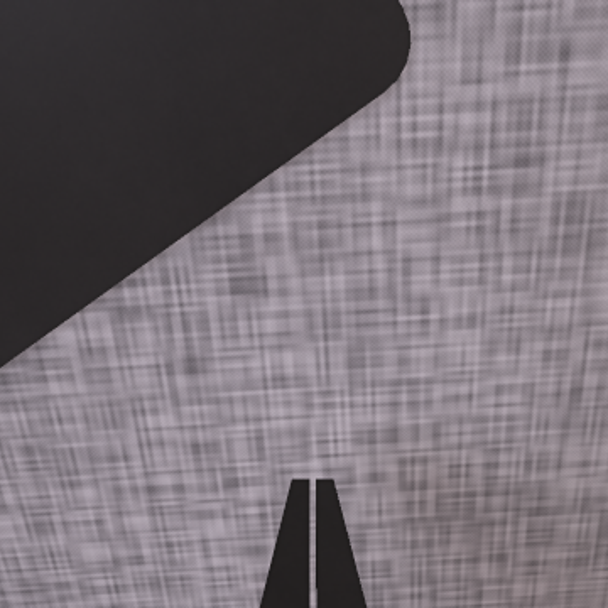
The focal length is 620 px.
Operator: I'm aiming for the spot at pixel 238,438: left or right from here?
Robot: left
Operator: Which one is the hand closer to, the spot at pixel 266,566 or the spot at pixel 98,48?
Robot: the spot at pixel 266,566
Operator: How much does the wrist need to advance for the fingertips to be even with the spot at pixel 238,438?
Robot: roughly 34 mm
